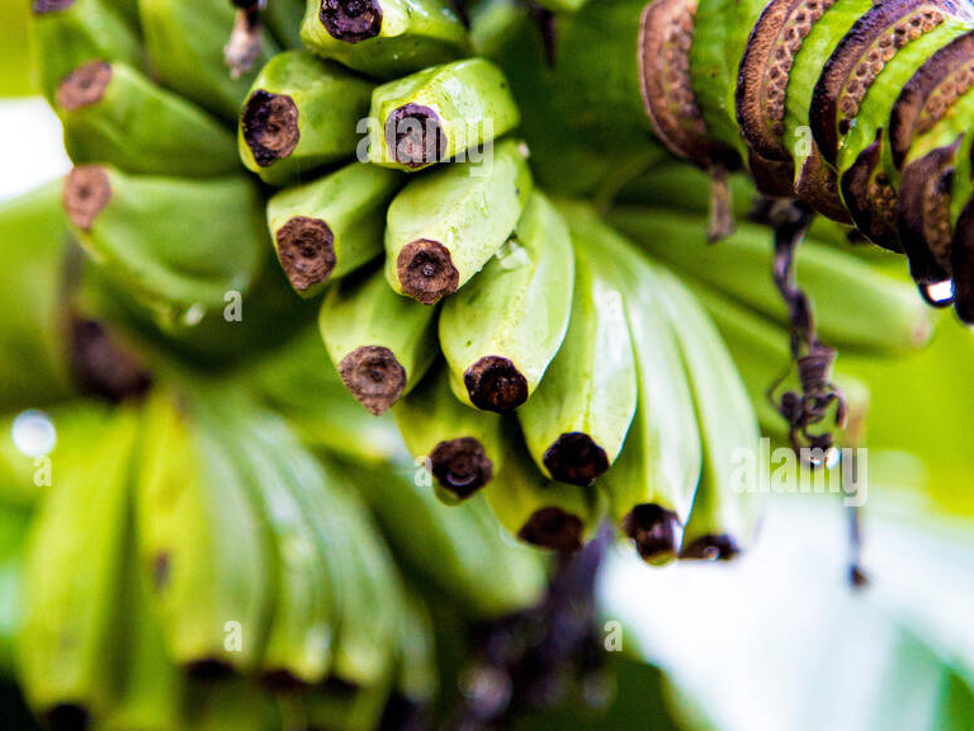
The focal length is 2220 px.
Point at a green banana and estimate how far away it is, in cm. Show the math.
Location: (656, 421)
Endpoints: (620, 216), (662, 562)
Size in the image = √((662 - 620)² + (562 - 216)²) = 349 px
Physical size ≈ 10.8 cm
Distance = focal length × physical size / size in the image = 2220 × 10.8 / 349 = 68.7 cm
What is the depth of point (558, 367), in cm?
68.5
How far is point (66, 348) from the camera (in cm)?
87.3
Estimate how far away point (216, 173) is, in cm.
77.0
